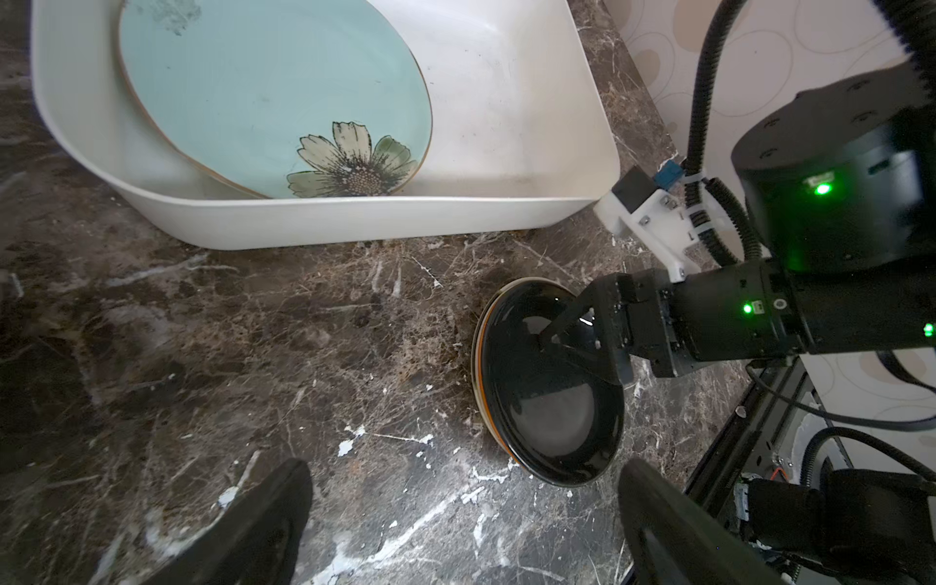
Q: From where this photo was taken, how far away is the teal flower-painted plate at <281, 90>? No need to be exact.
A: 0.25 m
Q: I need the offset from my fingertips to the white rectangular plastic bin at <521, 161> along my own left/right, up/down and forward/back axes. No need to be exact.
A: right 0.07 m / up 0.05 m / forward 0.31 m
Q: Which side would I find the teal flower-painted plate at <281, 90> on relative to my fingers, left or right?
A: left
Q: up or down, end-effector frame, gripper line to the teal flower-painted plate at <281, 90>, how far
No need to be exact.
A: up 0.10 m
